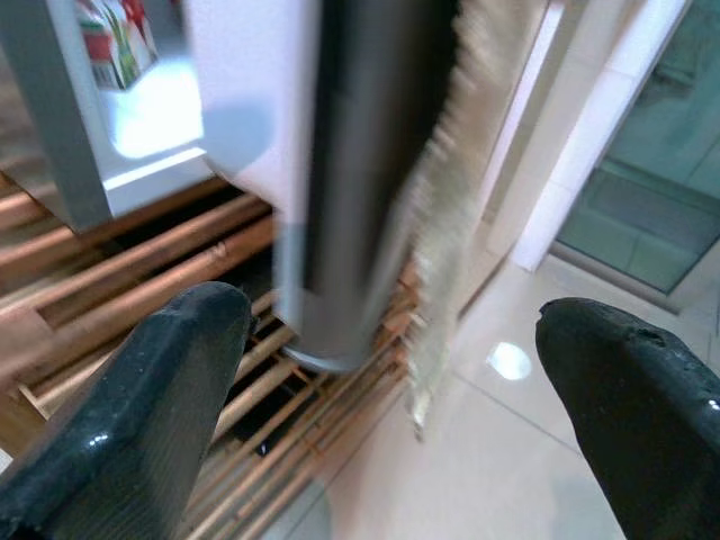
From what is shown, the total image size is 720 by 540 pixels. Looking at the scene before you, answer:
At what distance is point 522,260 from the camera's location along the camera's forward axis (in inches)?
50.77

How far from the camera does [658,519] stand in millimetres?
68

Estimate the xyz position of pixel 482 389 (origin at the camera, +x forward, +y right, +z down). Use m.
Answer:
(0.963, 0.259, 0.263)

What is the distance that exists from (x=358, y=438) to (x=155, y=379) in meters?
0.871

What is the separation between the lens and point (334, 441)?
2.786 feet

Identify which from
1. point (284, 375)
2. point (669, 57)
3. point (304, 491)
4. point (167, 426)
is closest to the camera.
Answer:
point (167, 426)

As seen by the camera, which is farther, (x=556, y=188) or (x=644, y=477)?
(x=556, y=188)

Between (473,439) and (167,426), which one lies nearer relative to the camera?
(167,426)

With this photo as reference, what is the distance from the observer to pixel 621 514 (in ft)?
0.250

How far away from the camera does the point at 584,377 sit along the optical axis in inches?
3.32

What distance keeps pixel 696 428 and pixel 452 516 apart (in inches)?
33.58

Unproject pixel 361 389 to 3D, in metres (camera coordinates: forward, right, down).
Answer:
(0.878, 0.004, 0.239)

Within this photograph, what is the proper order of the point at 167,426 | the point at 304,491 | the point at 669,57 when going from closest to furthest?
the point at 167,426 → the point at 304,491 → the point at 669,57

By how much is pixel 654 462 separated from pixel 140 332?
0.080 meters

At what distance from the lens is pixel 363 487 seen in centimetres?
81.2

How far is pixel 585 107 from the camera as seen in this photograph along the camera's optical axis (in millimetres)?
977

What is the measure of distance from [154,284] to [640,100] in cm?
122.9

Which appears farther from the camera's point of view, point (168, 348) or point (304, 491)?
point (304, 491)

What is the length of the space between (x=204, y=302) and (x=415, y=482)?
2.782ft

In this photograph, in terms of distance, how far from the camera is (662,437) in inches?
2.57

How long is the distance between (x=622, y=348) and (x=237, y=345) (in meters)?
0.073

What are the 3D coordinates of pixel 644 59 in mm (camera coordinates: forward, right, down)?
(886, 556, -403)

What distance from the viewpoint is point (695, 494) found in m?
0.061
